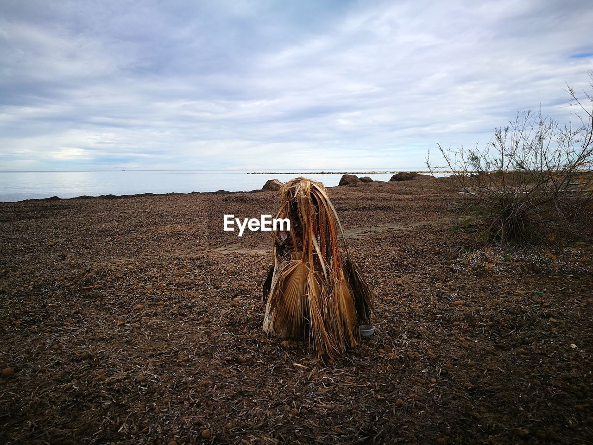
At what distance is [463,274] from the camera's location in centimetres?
546

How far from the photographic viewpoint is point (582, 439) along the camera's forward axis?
2295 millimetres

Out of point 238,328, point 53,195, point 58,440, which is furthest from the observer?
point 53,195

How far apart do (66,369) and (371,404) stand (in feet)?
8.55

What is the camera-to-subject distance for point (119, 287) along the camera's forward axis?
515 cm

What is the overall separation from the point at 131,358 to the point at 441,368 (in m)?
2.84

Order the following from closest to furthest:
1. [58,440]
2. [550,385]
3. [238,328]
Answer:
[58,440] → [550,385] → [238,328]

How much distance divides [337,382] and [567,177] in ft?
18.0

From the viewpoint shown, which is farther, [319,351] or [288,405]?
[319,351]

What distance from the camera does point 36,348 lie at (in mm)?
3438

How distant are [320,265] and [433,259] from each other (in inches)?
135

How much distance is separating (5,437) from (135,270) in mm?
3554

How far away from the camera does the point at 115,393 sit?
2.84 m

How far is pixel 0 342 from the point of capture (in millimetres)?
3574

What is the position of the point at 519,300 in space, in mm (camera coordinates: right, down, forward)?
(2731, 958, 4402)

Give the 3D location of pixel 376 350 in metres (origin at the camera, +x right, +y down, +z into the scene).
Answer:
(0.79, 1.26, 3.54)

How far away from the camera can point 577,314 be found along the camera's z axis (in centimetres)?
393

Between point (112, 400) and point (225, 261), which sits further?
point (225, 261)

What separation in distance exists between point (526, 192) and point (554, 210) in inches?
22.6

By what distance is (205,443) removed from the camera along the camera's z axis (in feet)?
7.93

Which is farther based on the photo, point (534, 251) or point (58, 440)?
point (534, 251)

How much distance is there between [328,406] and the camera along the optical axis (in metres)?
2.76

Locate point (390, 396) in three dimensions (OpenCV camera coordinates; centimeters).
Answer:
(75, 139, 287)
